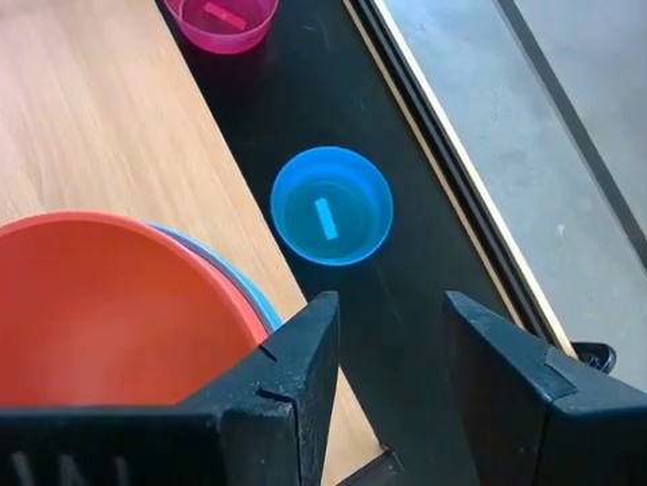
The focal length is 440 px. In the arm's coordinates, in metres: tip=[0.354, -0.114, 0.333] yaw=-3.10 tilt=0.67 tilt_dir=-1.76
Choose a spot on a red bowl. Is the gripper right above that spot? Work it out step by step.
Red bowl: pixel (80, 317)
Spot straight below the gripper: (308, 362)
Gap right in the picture ≈ -0.115 m
Gap up in the picture ≈ 0.010 m
Picture right, in the arm's axes = (cos(yaw), sin(yaw)) = (cos(-3.10), sin(-3.10)) = (-0.999, -0.042)
Picture up, in the arm's axes = (-sin(yaw), cos(yaw)) = (0.042, -0.999)
Move = gap right * picture right + gap up * picture up = -0.115 * (-0.999, -0.042) + 0.010 * (0.042, -0.999) = (0.115, -0.005) m
Goal = tip + move = (0.354, -0.114) + (0.115, -0.005) = (0.469, -0.119) m
Distance to move = sqrt(0.115^2 + (-0.005)^2) = 0.115 m
Lined up (within 0.02 m)? 0.115 >= 0.02, so no
